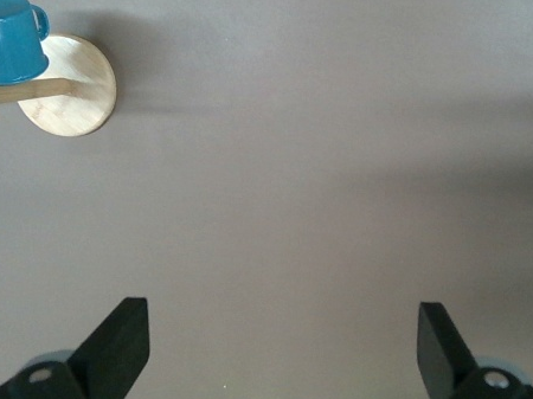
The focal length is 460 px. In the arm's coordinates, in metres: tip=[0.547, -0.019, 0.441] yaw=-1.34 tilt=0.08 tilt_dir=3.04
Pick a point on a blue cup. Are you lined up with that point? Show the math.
Blue cup: at (2, 30)
Going straight down, the gripper lands at: (313, 147)
Offset right in the picture ≈ -0.286 m
Offset up in the picture ≈ 0.140 m
Picture right, in the arm's axes = (cos(yaw), sin(yaw)) = (cos(-1.34), sin(-1.34)) = (0.229, -0.973)
Picture up, in the arm's axes = (-sin(yaw), cos(yaw)) = (0.973, 0.229)
Move = offset right × picture right + offset up × picture up = -0.286 × (0.229, -0.973) + 0.140 × (0.973, 0.229) = (0.071, 0.310) m
Target = tip + move = (0.547, -0.019) + (0.071, 0.310) = (0.618, 0.291) m
Distance to move = √(0.071² + 0.310²) = 0.318 m
Lined up (within 0.02 m)? 0.318 ≥ 0.02, so no
